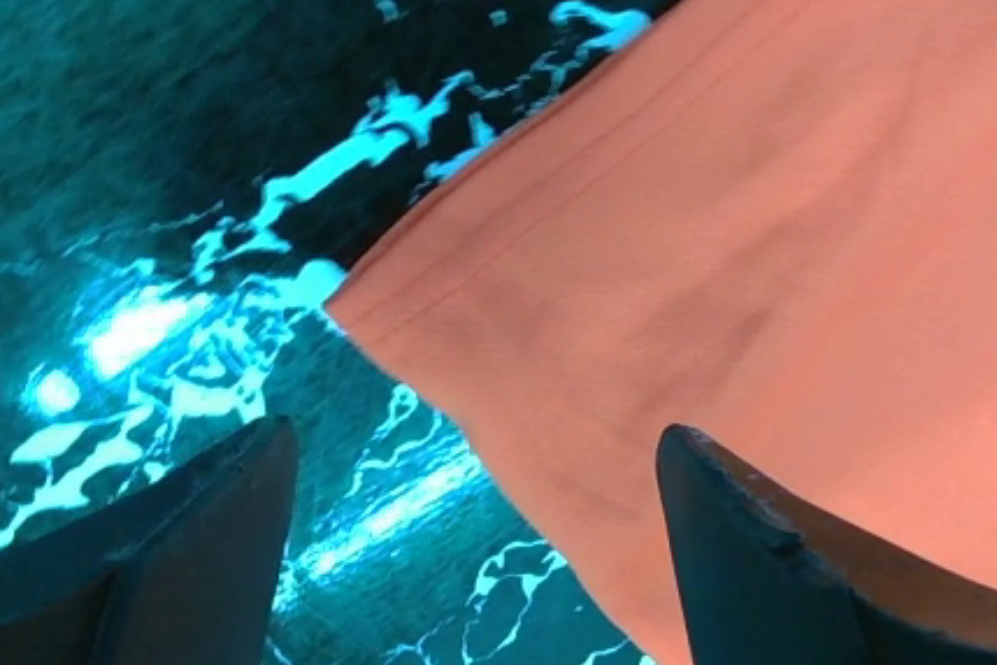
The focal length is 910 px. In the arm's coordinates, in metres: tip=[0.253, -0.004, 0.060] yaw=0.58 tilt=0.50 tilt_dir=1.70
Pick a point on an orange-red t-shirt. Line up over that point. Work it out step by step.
Orange-red t-shirt: pixel (902, 236)
Going straight down, the gripper lands at: (430, 347)
Offset right in the image ~ 0.114 m
Offset up in the image ~ 0.015 m
Image right, in the arm's axes = (cos(yaw), sin(yaw)) = (cos(0.58), sin(0.58)) = (0.836, 0.548)
Image up, in the arm's axes = (-sin(yaw), cos(yaw)) = (-0.548, 0.836)
Move = offset right * image right + offset up * image up = 0.114 * (0.836, 0.548) + 0.015 * (-0.548, 0.836) = (0.087, 0.075) m
Goal = tip + move = (0.253, -0.004) + (0.087, 0.075) = (0.340, 0.071) m
Length of the move = sqrt(0.087**2 + 0.075**2) = 0.115 m
Lined up already (within 0.02 m)? 0.115 >= 0.02, so no
